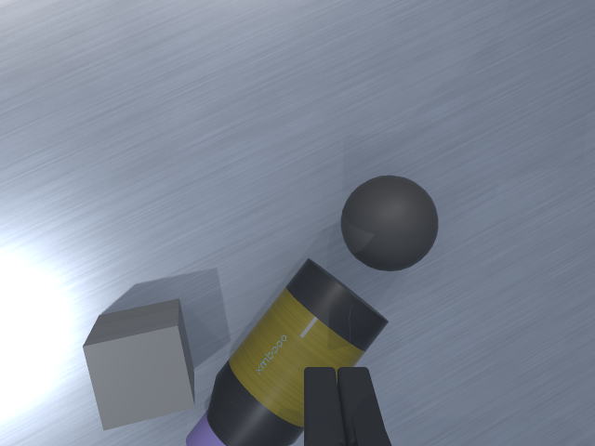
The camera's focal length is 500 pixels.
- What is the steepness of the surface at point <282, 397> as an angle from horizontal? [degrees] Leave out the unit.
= 9
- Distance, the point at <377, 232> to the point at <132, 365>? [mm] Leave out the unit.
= 102
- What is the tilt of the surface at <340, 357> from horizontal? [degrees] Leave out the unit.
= 16
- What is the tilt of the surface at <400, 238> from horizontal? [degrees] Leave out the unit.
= 11
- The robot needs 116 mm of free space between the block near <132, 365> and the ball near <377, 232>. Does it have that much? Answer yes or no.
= no
